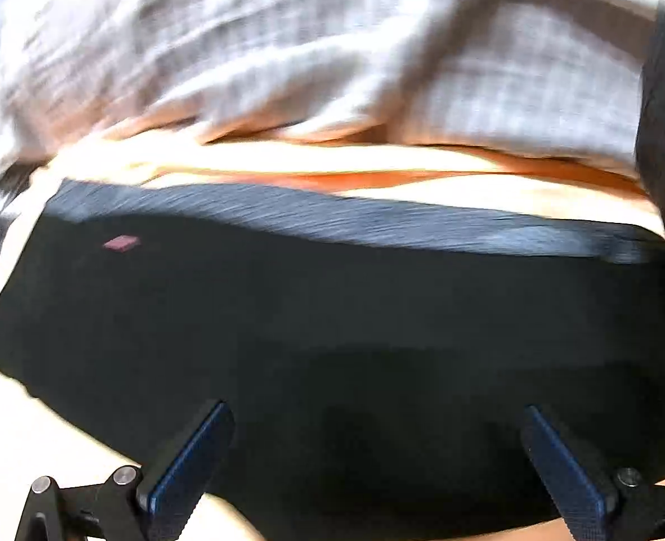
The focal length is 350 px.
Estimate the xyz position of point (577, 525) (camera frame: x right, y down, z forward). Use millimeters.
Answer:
(60, 64, 52)

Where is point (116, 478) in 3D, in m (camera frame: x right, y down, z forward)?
(-0.059, 0.052, 0.065)

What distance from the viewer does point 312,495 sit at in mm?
120

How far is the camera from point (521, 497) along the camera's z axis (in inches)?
3.91

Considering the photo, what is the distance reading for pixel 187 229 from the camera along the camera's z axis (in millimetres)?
213

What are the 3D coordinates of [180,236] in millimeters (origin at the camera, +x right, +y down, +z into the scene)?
(-102, -24, 213)

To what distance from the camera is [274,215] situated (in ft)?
0.655

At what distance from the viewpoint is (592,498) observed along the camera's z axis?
0.048m

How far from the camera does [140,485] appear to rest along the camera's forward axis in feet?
0.205

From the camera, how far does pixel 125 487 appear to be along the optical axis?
0.062 m

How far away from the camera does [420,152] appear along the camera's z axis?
190 millimetres

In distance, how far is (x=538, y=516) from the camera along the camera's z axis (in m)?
0.094
